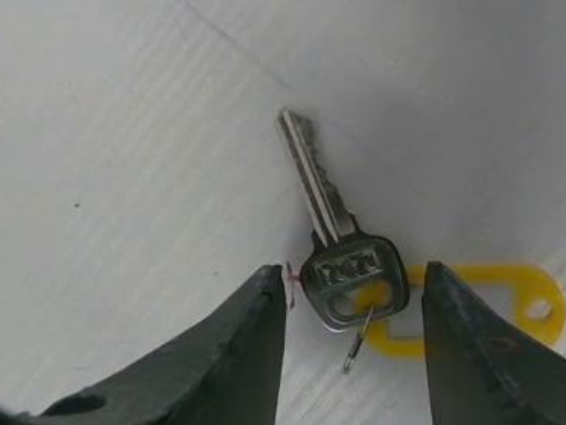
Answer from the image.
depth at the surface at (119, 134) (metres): 0.162
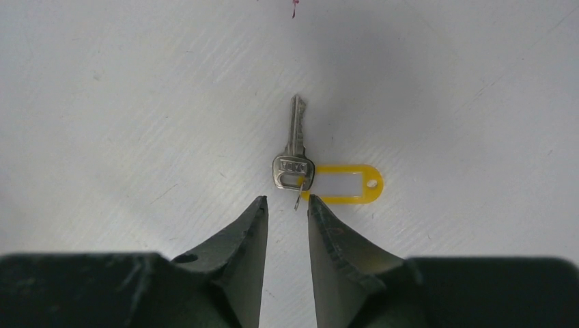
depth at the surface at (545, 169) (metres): 0.158
